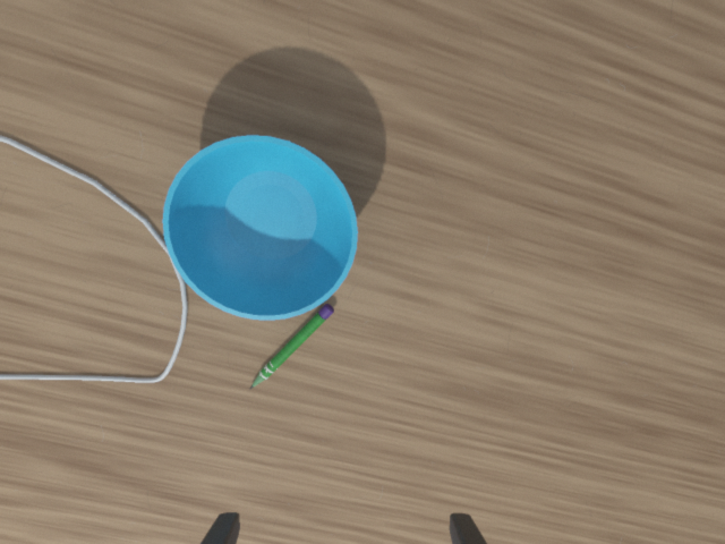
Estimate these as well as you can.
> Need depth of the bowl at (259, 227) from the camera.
30.1 cm
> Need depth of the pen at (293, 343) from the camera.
33.0 cm
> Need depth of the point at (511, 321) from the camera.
33.7 cm
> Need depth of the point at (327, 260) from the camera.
29.5 cm
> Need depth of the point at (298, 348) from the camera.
34.0 cm
